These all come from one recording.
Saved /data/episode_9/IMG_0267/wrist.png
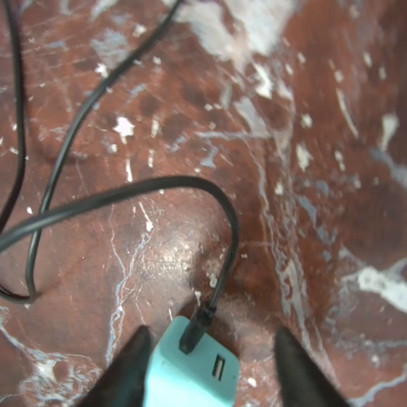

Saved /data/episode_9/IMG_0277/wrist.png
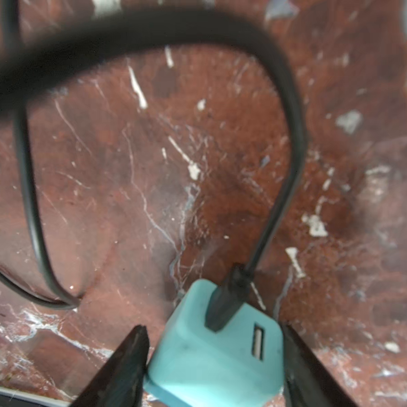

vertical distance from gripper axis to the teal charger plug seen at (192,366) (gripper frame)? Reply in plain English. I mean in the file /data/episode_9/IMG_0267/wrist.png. According to the wrist camera, the teal charger plug seen at (192,366) sits relative to the claw's center line at 0.015 m down.
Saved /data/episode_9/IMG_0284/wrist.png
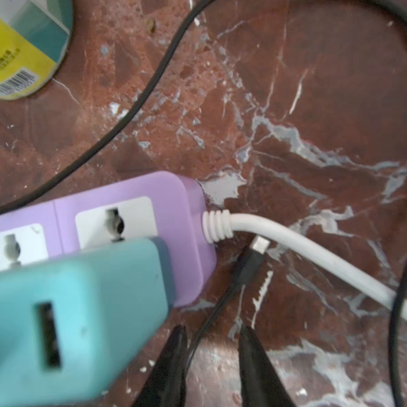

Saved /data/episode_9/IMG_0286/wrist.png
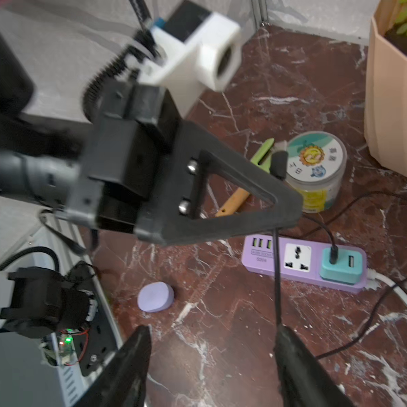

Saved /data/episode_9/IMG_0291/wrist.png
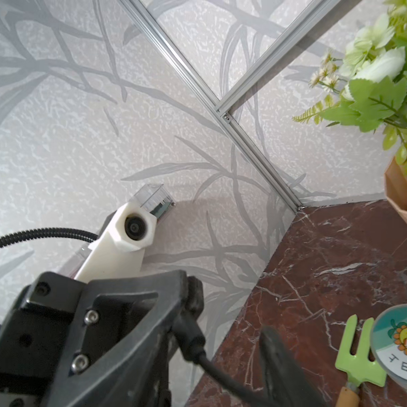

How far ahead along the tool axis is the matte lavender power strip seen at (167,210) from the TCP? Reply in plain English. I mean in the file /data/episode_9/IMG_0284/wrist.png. Ignoring sideways offset, the matte lavender power strip seen at (167,210) is ahead of the fingertips along the gripper's axis by 0.013 m.
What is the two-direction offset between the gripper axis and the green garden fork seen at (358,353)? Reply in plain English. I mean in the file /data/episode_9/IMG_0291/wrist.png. Aligning the claw with the green garden fork seen at (358,353) in the tool frame takes 0.224 m to the right and 0.255 m down.
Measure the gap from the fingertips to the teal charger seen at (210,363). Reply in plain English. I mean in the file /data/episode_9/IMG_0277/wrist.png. The distance separating the teal charger seen at (210,363) from the fingertips is 0.021 m.
